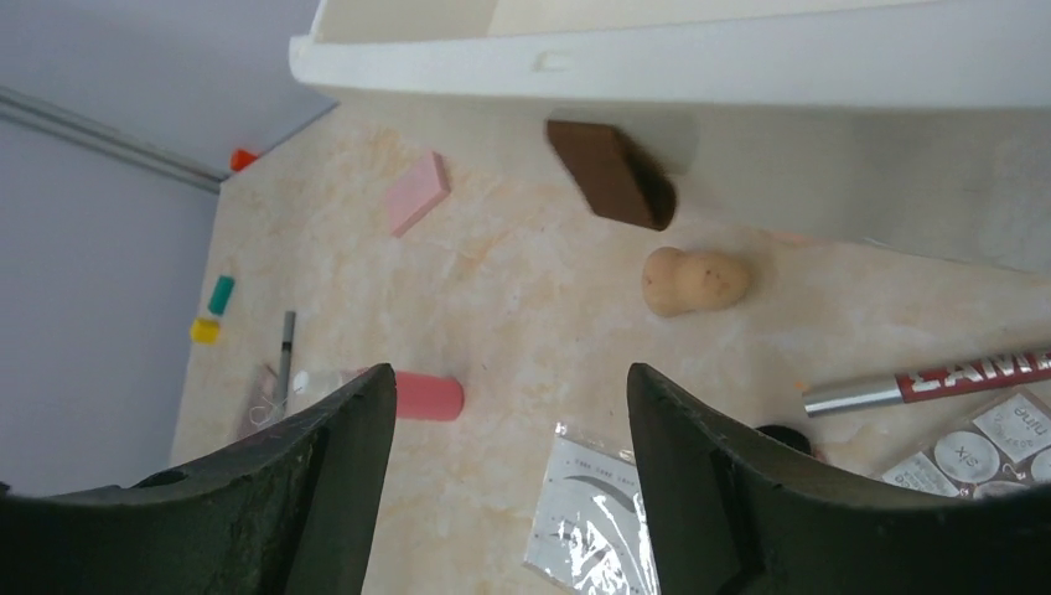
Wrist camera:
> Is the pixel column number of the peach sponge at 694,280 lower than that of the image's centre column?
no
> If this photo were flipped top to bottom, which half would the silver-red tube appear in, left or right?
right
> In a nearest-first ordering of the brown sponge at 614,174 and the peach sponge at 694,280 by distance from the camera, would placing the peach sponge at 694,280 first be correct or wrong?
wrong
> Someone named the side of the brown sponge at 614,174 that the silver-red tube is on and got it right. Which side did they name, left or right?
right
